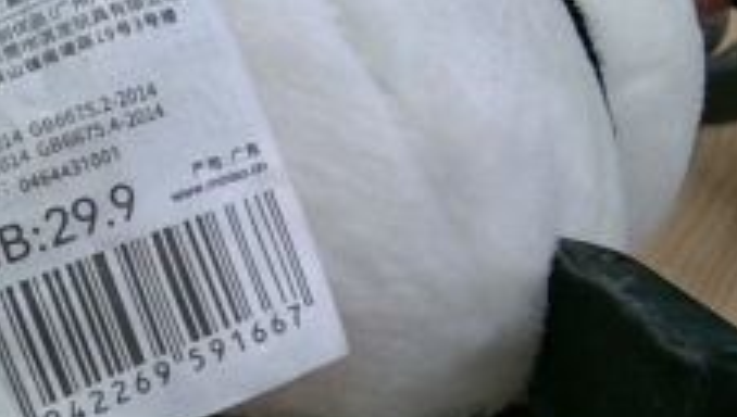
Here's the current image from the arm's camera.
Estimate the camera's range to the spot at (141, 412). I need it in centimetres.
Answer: 6.7 cm
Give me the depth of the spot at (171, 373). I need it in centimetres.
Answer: 6.7 cm
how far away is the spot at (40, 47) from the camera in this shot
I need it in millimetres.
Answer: 81 mm
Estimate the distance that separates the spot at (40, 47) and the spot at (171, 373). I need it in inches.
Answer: 1.7 in
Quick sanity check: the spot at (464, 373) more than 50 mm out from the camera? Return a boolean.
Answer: True
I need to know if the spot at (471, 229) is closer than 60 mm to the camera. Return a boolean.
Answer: False
